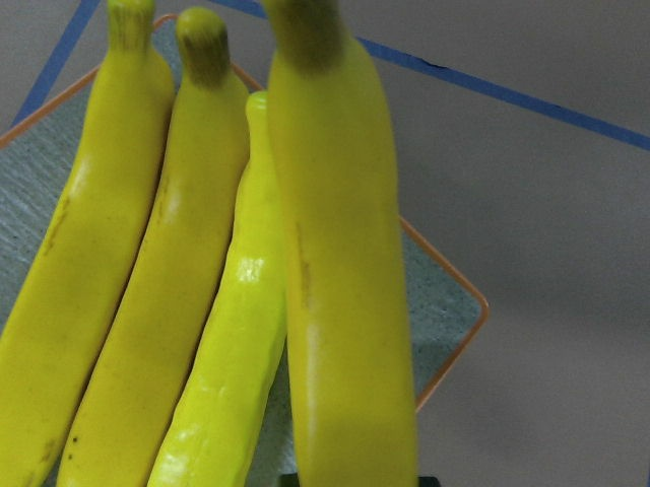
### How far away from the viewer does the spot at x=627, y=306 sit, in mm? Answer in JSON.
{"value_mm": 281}

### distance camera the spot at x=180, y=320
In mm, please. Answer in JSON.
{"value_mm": 185}

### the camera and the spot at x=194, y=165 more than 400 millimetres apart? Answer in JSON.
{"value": false}

